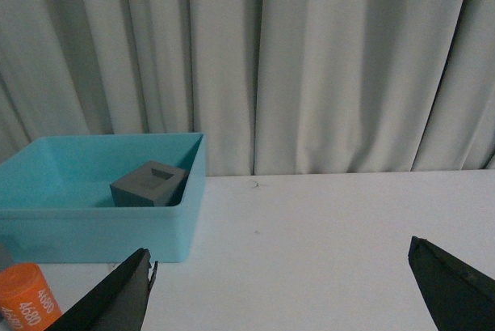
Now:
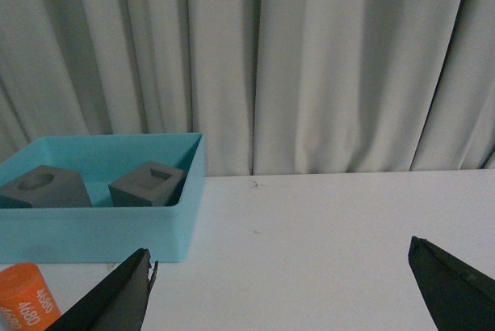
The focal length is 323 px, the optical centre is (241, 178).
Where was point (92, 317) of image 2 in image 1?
on the gripper
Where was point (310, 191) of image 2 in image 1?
[311, 191]
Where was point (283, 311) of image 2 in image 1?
[284, 311]
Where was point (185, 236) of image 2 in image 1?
[186, 236]
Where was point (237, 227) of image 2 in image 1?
[238, 227]
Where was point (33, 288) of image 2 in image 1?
[34, 288]
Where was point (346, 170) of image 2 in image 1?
[347, 170]
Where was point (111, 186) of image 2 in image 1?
[112, 186]
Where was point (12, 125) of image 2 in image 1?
[13, 124]
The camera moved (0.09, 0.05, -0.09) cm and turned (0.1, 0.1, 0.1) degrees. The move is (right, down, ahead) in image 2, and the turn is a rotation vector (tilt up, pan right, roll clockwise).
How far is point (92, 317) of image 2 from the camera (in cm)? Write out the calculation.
Same point in image 1: it moves with the camera, so can't triangulate
Depth ≈ 7.0 cm
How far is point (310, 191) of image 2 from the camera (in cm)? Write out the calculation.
Same point in image 1: (311, 191)
Lens distortion: small
With the camera's turn undone = (311, 191) rotated by (-0.1, -0.1, -0.1) degrees = (310, 191)
Disparity in x = 310 - 310 = 0 px, too small to triangulate
Depth ≈ 60.1 cm
